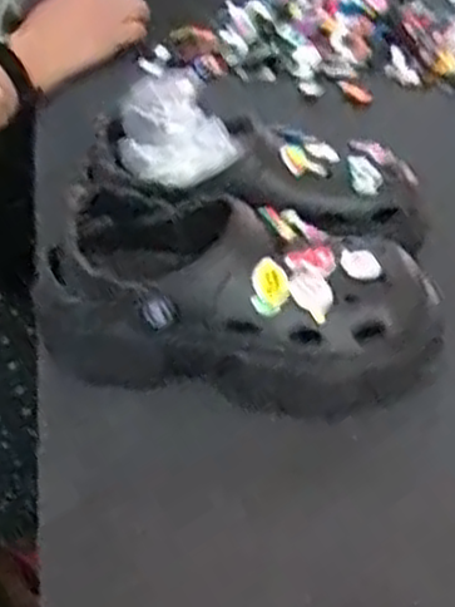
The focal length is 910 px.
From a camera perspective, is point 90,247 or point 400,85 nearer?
point 90,247

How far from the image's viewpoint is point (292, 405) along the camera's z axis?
1.843 feet

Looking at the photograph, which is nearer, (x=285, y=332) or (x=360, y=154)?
(x=285, y=332)

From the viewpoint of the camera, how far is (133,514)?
22.70 inches

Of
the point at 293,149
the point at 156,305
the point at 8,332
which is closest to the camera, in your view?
the point at 156,305

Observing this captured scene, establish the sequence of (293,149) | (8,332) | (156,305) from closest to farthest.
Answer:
1. (156,305)
2. (293,149)
3. (8,332)

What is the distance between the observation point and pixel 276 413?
56.3 centimetres

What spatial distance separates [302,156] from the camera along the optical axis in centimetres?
62.7

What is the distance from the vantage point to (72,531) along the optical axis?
0.582 meters

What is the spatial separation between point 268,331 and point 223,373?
40 millimetres

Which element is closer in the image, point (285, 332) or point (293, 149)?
point (285, 332)

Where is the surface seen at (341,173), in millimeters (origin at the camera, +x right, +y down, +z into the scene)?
(77, -87, 640)

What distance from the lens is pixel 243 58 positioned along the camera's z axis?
0.904m

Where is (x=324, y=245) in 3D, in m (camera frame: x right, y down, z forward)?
(0.059, -0.035, 0.566)

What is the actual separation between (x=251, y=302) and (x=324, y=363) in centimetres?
6.1

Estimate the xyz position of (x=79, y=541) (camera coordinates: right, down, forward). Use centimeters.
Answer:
(-9.6, 15.4, 57.5)

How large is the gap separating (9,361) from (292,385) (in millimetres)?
386

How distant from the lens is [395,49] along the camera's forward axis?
0.916m

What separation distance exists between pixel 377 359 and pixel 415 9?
0.523 metres

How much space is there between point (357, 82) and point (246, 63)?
0.107 meters

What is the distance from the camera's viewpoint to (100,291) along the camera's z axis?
55.2cm

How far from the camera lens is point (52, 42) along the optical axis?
898 mm
